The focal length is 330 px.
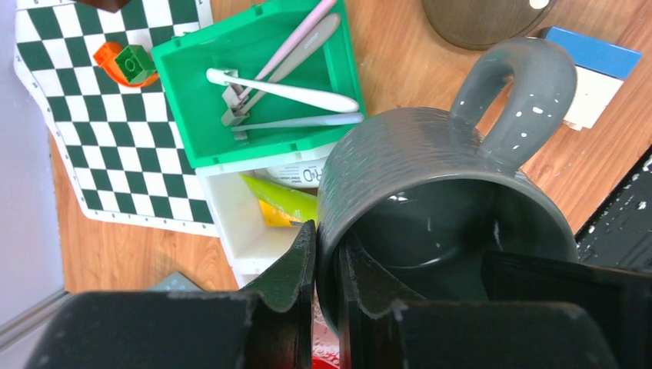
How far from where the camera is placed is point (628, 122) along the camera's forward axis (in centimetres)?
27.5

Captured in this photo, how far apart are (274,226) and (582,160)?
337mm

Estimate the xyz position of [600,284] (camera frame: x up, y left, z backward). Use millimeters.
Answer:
(-24, -65, -80)

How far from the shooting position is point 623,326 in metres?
0.07

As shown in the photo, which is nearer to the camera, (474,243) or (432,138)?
(432,138)

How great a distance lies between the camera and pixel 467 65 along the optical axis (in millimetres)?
299

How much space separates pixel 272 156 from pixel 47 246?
59.6 cm

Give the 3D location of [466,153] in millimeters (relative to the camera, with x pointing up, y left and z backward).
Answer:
(11, -44, -109)

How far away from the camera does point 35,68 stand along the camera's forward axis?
466mm

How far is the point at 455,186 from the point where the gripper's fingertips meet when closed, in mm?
67

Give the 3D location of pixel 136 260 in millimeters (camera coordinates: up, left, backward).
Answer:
(-127, 338, -571)

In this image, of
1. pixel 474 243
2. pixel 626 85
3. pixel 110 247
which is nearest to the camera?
pixel 474 243

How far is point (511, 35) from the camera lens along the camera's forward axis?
259 millimetres

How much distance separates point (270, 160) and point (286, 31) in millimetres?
128

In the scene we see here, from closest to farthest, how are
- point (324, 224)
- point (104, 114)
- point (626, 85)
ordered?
point (324, 224), point (626, 85), point (104, 114)

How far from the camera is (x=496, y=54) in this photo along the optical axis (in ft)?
0.38

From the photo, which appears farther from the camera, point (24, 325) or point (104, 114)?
point (24, 325)

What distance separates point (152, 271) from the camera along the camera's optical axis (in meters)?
0.57

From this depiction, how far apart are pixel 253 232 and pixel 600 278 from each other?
14.54 inches

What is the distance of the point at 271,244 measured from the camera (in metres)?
0.39

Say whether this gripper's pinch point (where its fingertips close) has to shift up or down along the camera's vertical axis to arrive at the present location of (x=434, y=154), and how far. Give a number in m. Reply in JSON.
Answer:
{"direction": "up", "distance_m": 0.028}

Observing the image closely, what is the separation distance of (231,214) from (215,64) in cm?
16.7

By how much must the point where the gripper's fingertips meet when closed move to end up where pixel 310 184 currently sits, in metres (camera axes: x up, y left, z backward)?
(0.021, 0.020, -0.182)

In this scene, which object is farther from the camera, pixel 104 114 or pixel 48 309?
pixel 48 309

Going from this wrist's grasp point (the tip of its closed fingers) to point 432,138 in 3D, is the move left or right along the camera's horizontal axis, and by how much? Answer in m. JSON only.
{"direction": "right", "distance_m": 0.037}

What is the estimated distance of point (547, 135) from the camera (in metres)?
0.10

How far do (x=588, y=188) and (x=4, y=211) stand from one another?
0.80 meters
